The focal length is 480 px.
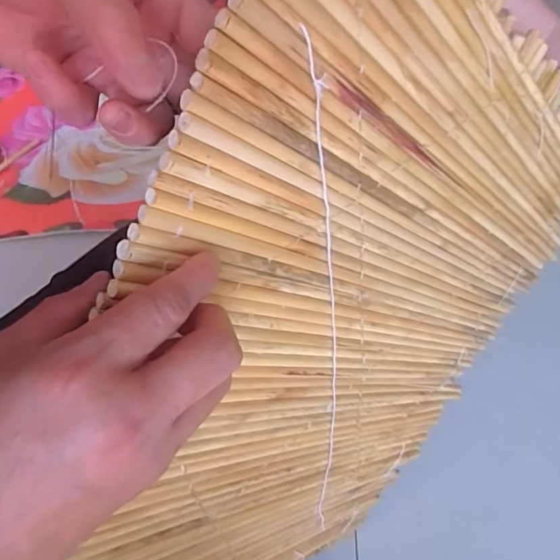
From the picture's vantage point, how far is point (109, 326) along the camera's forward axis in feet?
0.536

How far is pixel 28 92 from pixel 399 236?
100.2 centimetres

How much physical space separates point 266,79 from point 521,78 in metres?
0.217

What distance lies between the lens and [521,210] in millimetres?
428

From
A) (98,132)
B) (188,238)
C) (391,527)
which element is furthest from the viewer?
(98,132)

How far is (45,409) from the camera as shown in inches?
5.89

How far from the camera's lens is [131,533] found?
0.266 metres

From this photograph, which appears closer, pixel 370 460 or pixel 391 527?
pixel 370 460

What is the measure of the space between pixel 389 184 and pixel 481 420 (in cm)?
50.1

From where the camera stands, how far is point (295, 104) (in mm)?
213

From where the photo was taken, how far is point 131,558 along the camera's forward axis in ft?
0.908

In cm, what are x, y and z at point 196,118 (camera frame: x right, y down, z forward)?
(-3.2, -6.2, 18.4)

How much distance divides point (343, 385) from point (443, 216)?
144mm

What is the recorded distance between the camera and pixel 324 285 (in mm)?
289

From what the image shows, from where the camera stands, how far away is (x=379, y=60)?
0.236 meters

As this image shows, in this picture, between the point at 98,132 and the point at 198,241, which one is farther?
the point at 98,132

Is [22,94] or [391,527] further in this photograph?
[22,94]

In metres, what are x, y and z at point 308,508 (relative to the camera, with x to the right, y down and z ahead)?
(0.025, 0.206, 0.436)

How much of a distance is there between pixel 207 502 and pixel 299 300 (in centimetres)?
14.4

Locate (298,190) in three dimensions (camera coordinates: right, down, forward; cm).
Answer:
(0.9, -4.4, 23.8)

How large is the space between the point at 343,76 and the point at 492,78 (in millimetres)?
135

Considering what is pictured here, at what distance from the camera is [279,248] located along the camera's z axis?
0.815ft

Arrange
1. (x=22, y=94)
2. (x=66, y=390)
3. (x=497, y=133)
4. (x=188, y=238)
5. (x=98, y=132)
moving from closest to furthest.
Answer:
(x=66, y=390), (x=188, y=238), (x=497, y=133), (x=98, y=132), (x=22, y=94)
